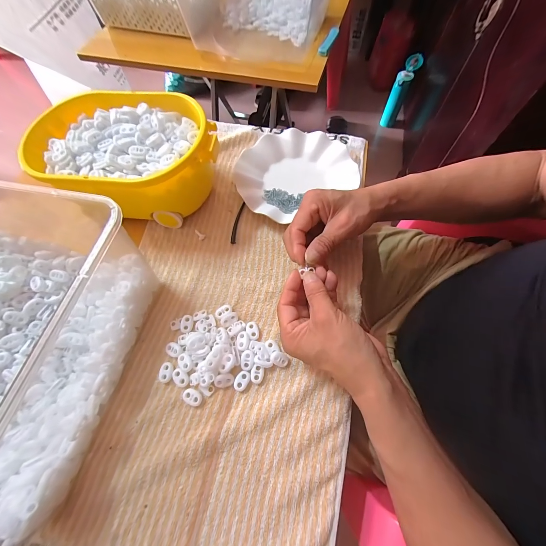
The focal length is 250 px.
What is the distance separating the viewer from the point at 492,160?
1.046ft

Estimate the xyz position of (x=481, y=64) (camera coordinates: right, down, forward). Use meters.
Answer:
(0.475, -0.474, 0.565)

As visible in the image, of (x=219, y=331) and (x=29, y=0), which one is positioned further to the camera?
(x=29, y=0)

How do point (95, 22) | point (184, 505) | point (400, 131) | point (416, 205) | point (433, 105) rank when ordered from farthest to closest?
point (400, 131)
point (433, 105)
point (95, 22)
point (416, 205)
point (184, 505)

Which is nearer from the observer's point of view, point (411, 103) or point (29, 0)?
point (29, 0)

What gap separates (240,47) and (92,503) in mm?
835

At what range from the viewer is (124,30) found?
2.091 feet

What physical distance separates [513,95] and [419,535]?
23.27 inches

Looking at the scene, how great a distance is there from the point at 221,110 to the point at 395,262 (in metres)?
1.01

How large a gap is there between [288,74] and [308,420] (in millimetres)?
643

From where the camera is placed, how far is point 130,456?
0.26 metres

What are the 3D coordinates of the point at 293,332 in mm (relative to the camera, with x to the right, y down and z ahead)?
(20, 60, 251)

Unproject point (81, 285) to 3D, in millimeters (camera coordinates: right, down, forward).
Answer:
(-146, 10, 190)

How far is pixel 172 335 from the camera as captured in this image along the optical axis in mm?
310

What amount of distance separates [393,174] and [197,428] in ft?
3.92

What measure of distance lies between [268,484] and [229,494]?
0.133 ft

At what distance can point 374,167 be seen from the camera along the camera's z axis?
111.0 cm

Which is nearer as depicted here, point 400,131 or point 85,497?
point 85,497

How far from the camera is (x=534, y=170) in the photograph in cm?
30.1

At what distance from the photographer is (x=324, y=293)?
253mm

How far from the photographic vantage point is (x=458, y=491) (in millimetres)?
197

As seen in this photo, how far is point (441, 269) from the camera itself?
1.245ft

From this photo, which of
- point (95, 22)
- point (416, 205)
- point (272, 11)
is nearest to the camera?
point (416, 205)
